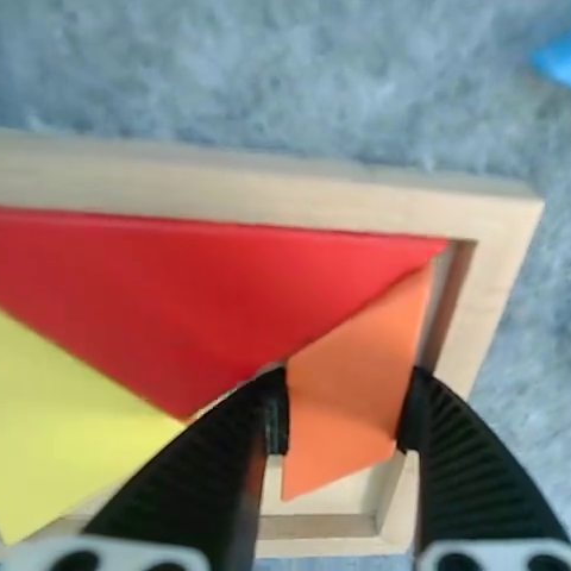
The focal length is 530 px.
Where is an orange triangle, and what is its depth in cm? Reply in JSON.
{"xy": [351, 376], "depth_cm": 10.9}
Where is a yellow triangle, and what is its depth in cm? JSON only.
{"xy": [36, 416], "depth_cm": 11.2}
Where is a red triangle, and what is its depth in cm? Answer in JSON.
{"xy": [176, 293], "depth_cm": 9.5}
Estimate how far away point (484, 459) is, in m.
0.094
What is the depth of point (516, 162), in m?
0.093
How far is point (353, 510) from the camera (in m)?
0.158
